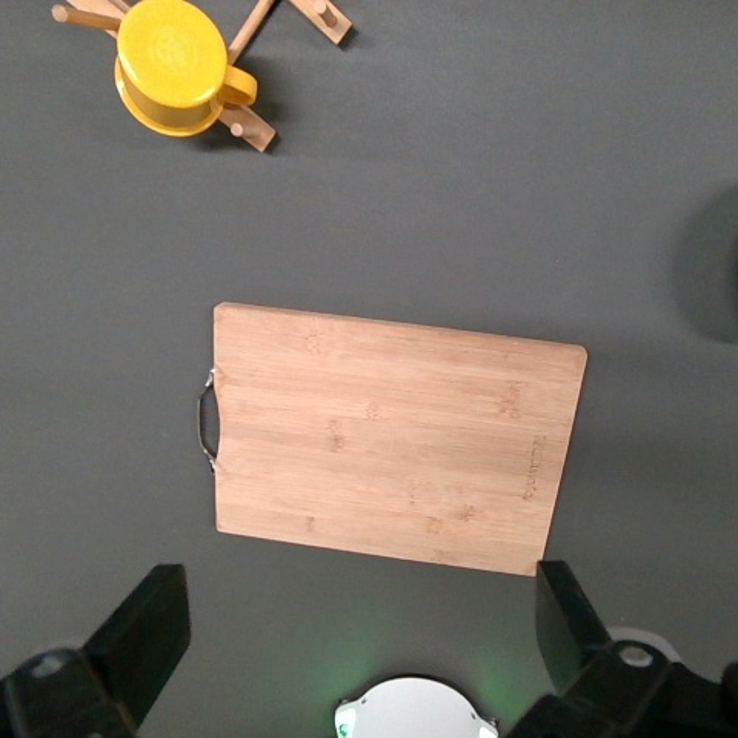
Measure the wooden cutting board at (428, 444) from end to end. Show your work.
Real size ≈ 32.1 cm
Endpoints: (221, 418), (562, 461)
Size in pixels = sqrt((562 - 221)^2 + (461 - 418)^2) = 344 px
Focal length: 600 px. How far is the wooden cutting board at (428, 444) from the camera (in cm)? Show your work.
Depth = focal length * real size / size in pixels = 600 * 32.1 / 344 = 56.0 cm
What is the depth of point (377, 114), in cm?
47.4
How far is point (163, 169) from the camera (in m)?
0.502
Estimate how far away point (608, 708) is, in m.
0.088
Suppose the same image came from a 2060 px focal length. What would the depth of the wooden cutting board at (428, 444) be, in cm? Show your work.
Depth = focal length * real size / size in pixels = 2060 * 32.1 / 344 = 192.2 cm
